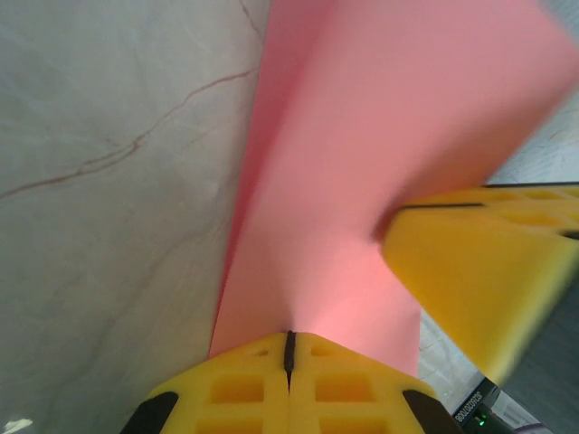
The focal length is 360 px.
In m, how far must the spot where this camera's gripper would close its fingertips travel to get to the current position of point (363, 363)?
0.03

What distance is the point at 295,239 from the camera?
7.4cm

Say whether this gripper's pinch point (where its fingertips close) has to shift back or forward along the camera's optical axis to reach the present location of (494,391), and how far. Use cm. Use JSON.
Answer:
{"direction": "forward", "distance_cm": 23.9}

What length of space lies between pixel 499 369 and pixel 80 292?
0.07 metres

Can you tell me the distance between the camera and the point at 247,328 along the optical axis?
7.5 cm

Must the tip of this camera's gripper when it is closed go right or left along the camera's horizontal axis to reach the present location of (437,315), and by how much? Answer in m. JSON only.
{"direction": "right", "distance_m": 0.033}

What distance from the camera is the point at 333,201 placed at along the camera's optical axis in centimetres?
7.7

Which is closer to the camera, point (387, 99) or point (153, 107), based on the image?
point (153, 107)

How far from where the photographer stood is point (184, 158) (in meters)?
0.04

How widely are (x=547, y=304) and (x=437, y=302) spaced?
0.02 meters

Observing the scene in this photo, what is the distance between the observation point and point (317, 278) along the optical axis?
86 millimetres

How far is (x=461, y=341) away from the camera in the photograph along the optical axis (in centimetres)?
7.3

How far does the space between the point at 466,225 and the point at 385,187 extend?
0.02 meters

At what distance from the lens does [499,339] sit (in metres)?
0.07

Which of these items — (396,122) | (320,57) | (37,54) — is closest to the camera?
(37,54)

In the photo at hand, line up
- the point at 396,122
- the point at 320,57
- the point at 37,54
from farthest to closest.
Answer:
1. the point at 396,122
2. the point at 320,57
3. the point at 37,54

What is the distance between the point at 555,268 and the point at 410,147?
0.04 meters

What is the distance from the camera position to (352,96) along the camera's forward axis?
0.216ft

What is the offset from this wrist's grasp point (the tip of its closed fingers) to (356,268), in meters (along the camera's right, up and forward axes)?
(0.018, 0.022, 0.002)

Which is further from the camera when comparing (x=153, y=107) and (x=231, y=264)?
(x=231, y=264)

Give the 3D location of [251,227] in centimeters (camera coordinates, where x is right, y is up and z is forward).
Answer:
(-0.6, -0.2, 6.4)

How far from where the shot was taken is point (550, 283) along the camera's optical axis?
61 millimetres

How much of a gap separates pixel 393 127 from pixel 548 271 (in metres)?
0.04

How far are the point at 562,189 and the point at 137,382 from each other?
0.11 metres

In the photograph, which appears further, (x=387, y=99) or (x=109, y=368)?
(x=387, y=99)

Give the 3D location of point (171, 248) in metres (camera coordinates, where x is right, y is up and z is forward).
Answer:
(-0.016, -0.004, 0.049)

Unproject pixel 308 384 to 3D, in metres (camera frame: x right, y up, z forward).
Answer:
(0.005, -0.031, 0.065)
